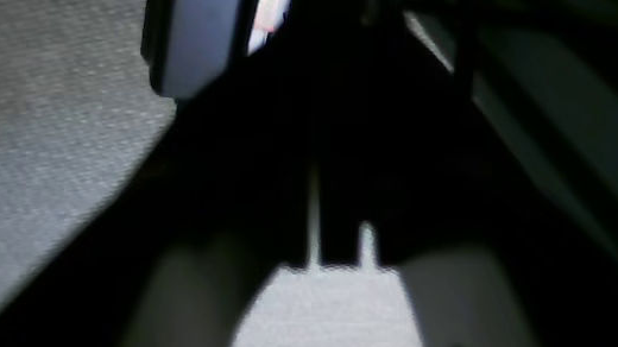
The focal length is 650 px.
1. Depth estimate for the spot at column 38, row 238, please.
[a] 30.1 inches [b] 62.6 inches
a
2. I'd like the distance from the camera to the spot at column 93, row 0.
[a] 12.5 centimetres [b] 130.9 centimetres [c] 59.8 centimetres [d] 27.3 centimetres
c
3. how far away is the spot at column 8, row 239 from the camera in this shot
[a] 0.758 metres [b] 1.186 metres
a
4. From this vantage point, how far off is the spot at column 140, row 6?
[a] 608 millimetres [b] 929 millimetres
a
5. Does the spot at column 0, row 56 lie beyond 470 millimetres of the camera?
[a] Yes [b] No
a
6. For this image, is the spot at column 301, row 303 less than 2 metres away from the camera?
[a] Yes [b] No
a
